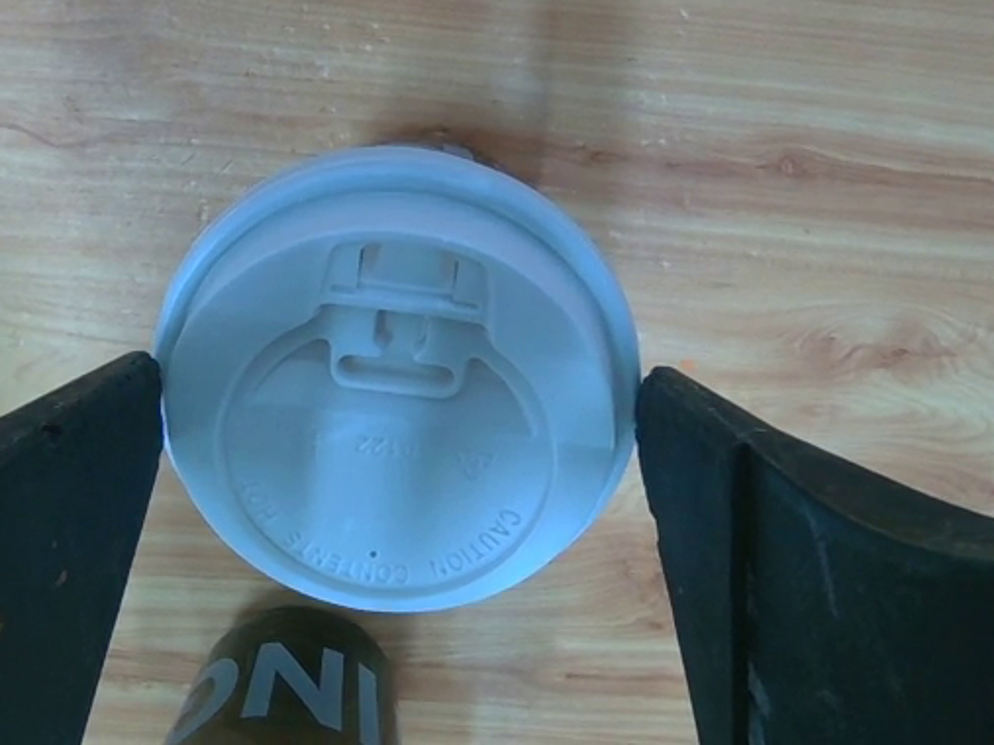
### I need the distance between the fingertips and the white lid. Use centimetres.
1.2 cm from the fingertips.

